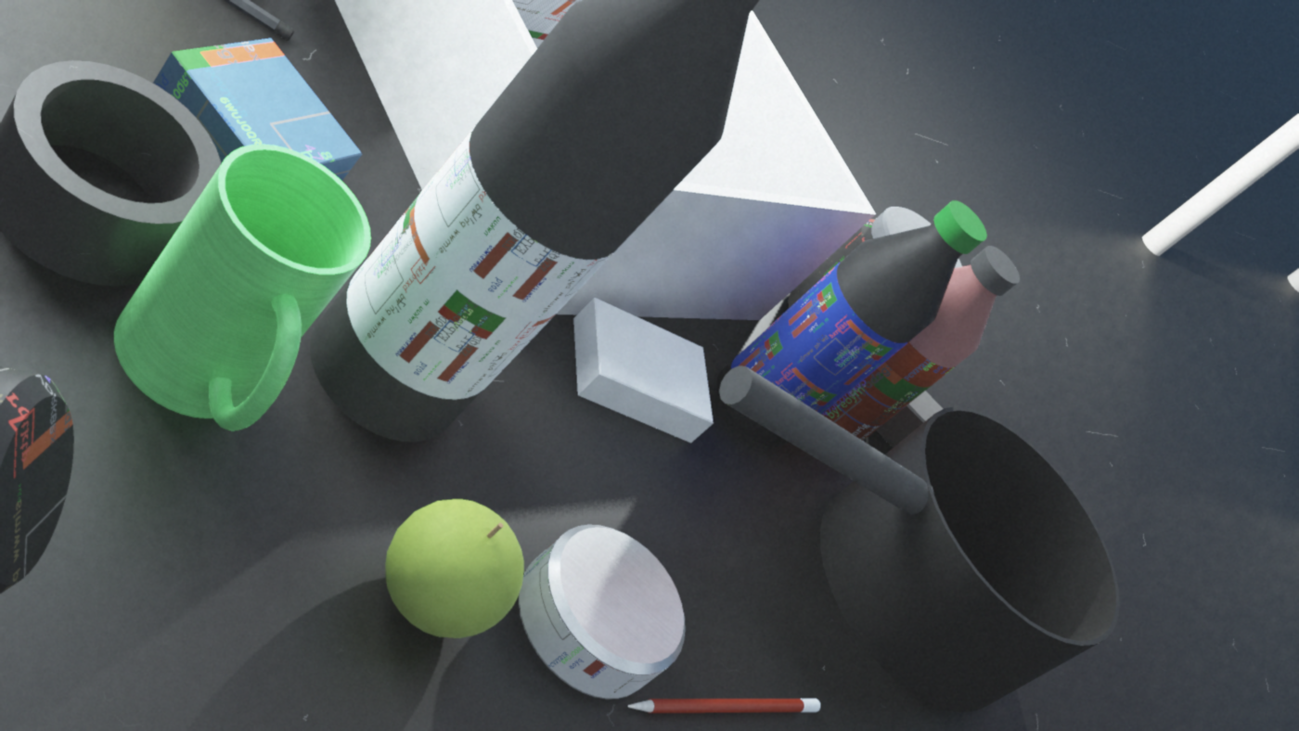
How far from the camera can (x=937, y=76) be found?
1567mm

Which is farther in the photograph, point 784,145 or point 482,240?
point 784,145

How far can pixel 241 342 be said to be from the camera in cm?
65.6

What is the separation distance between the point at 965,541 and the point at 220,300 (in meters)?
0.582

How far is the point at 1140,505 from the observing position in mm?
1260

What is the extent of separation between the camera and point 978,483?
100.9cm

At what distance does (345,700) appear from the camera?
0.650 m

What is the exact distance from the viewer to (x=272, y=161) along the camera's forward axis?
66.7 centimetres

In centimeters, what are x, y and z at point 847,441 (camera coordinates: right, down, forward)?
(10.9, 4.2, 81.9)

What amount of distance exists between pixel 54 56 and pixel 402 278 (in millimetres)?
237

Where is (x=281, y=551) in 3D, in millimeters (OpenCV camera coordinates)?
(-168, 85, 677)

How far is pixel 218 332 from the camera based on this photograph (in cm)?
65.1

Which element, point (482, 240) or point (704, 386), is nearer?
point (482, 240)

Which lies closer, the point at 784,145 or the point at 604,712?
the point at 604,712

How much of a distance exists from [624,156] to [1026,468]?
1.548ft

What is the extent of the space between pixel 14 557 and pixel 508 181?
266 mm

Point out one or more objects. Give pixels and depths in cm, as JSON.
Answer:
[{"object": "mug", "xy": [241, 287], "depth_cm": 63.3}, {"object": "bottle", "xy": [857, 314], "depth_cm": 89.2}]

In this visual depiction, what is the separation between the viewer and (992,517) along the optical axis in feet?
3.332
